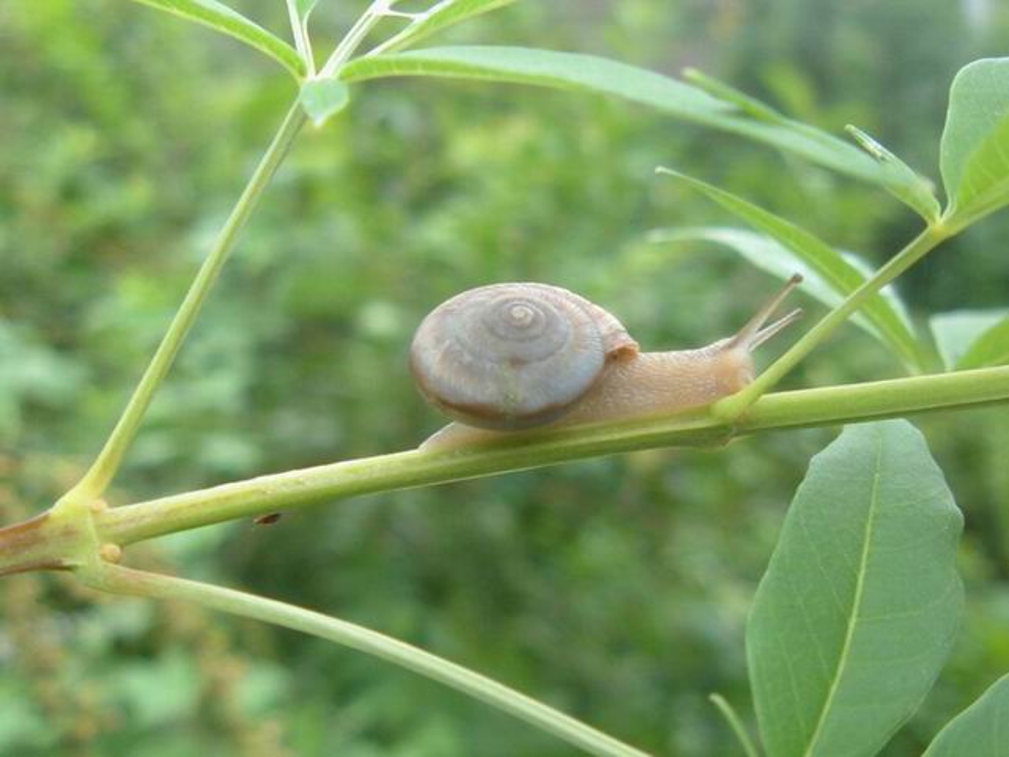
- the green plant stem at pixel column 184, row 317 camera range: 0.160 m.
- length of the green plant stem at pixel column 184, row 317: 0.036 m.
